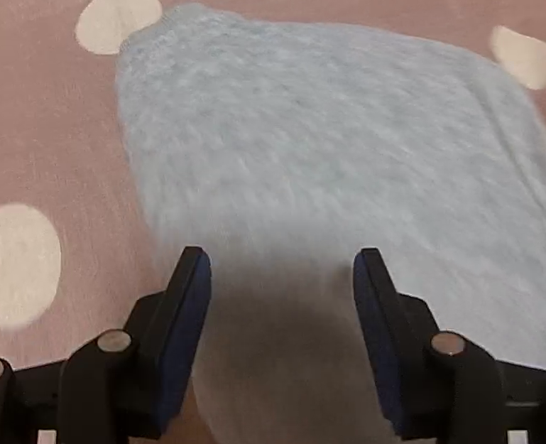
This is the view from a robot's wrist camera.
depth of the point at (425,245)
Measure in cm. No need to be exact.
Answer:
~17 cm.
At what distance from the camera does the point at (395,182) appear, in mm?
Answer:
~180 mm.
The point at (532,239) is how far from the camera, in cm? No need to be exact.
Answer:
~19 cm.
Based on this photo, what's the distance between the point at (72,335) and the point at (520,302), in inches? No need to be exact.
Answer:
~8 in.
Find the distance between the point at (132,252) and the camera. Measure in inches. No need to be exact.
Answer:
~8 in.
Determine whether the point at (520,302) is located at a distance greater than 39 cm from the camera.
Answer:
No.
